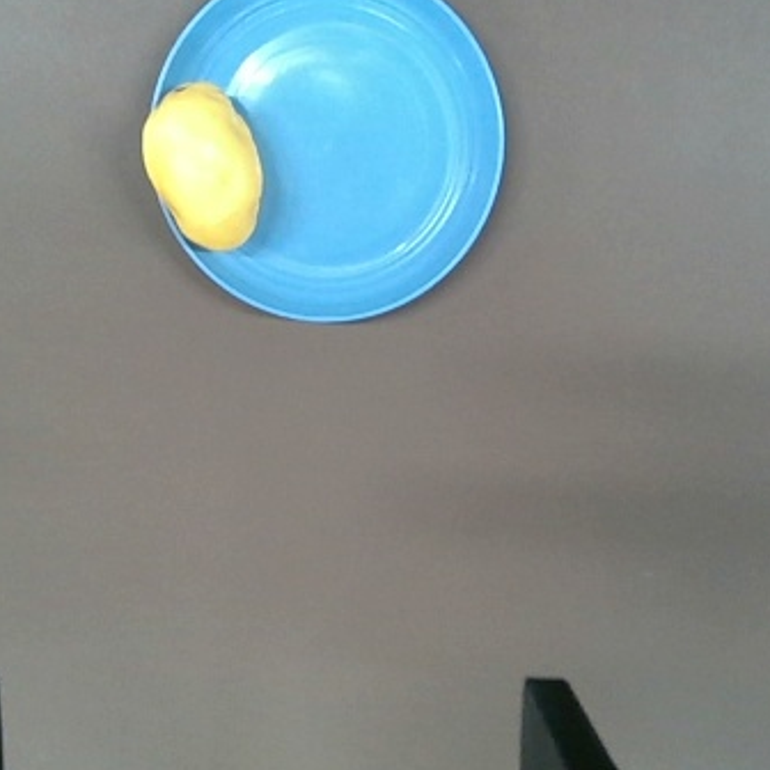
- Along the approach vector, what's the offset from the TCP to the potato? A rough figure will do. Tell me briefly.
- Around 315 millimeters to go.
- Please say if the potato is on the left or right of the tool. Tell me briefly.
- Easy: left.
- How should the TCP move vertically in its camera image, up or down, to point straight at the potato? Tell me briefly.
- Up, toward the potato.
